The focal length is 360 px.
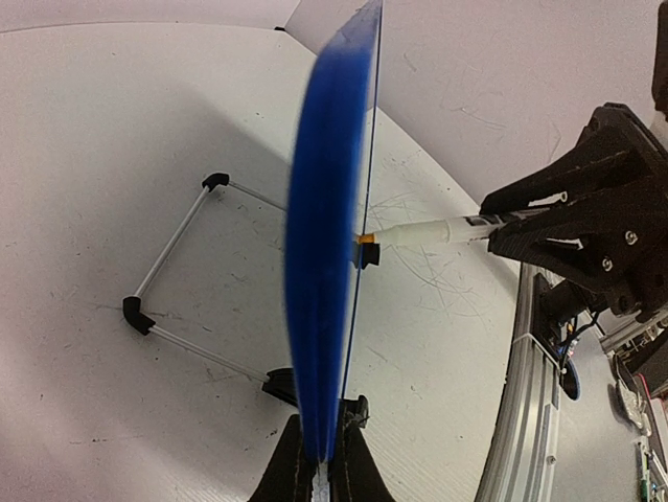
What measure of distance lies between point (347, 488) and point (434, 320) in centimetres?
32.4

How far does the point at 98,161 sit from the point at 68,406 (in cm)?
19.4

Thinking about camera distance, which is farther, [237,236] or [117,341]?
[237,236]

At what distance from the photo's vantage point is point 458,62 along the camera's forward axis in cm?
61.6

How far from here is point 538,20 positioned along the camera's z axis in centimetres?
50.5

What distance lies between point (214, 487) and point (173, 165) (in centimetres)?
25.5

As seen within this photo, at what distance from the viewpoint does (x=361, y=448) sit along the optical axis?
0.074 meters

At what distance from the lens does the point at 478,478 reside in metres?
0.265

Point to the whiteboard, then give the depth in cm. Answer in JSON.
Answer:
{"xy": [323, 261], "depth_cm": 5.5}

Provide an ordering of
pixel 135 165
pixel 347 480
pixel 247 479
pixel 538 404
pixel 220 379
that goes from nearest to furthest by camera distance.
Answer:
pixel 347 480
pixel 247 479
pixel 220 379
pixel 135 165
pixel 538 404

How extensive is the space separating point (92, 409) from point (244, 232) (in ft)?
0.597

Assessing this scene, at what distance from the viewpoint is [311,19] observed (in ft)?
2.401

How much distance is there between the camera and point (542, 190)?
130 mm

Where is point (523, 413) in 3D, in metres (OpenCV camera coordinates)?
(0.215, 0.184, 0.337)

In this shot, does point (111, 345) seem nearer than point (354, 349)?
Yes

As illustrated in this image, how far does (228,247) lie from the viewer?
0.894 feet

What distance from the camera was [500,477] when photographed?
0.265 meters

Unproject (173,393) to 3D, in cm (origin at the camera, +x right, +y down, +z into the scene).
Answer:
(-9.4, 8.4, 18.3)
